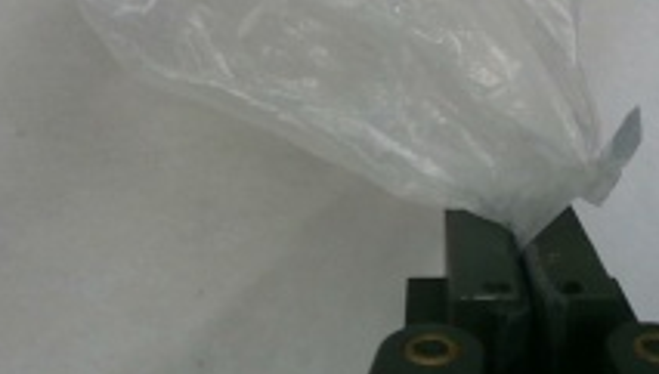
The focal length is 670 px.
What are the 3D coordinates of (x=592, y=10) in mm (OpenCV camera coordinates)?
(63, -43, 155)

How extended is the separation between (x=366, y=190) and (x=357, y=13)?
3.3 centimetres

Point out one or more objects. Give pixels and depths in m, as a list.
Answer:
- bag (536, 187): 0.100 m

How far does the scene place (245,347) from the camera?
0.407ft

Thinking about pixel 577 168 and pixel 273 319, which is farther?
pixel 273 319

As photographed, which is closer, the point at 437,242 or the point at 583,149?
the point at 583,149

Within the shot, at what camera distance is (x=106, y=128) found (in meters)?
0.14

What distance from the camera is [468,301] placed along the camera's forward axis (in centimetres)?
7.8

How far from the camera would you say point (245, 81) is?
0.12 metres

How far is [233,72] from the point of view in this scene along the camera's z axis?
0.404 feet

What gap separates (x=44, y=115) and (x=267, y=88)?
0.05 m

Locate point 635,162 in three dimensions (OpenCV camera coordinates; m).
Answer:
(0.067, -0.006, 0.139)

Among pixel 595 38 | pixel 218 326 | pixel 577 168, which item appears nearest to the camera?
pixel 577 168

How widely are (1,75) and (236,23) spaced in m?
0.05

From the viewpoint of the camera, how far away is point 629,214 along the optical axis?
0.13 m

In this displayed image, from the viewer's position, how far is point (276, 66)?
12.3cm

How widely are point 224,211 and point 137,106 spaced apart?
2.9 centimetres

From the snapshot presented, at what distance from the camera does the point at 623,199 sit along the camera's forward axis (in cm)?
13.6
